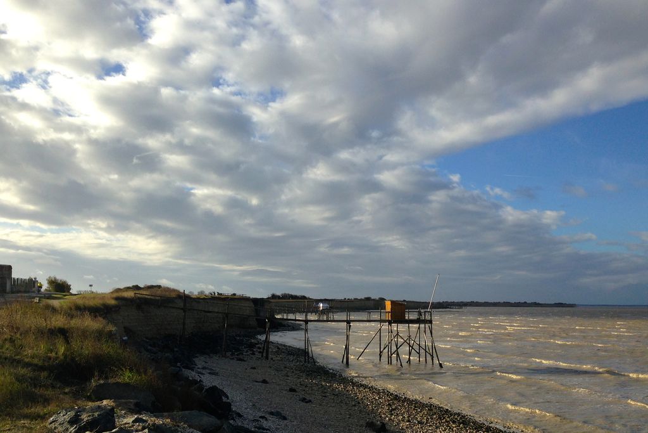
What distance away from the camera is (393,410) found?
17656mm

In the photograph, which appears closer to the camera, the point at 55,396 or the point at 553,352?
the point at 55,396

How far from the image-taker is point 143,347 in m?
21.6

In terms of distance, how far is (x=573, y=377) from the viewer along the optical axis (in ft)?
87.2

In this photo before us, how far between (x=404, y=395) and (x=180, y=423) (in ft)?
46.9

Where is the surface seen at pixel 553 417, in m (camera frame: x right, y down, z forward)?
(8.14, 7.12, 17.66)

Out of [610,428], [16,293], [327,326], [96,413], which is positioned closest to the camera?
[96,413]

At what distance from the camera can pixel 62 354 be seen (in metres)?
11.9

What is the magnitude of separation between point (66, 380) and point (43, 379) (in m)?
0.59

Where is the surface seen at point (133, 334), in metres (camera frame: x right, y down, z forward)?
(-9.77, 6.03, 25.47)

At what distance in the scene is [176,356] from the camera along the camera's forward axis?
73.7 feet

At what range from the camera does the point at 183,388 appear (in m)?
12.9

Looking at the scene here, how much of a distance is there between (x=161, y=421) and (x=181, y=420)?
747 mm

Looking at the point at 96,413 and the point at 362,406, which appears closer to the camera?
the point at 96,413

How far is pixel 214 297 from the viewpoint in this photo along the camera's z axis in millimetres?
53906

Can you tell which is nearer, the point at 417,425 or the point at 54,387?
the point at 54,387

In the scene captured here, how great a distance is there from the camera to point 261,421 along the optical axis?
13969 millimetres

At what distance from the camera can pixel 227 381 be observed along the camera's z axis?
20.3m

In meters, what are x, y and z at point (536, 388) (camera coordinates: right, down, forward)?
(9.93, 8.02, 23.25)

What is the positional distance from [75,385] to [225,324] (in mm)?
19767

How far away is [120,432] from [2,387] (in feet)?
11.7

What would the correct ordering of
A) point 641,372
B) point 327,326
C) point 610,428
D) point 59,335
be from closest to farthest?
point 59,335 → point 610,428 → point 641,372 → point 327,326

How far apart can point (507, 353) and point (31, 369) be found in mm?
33530
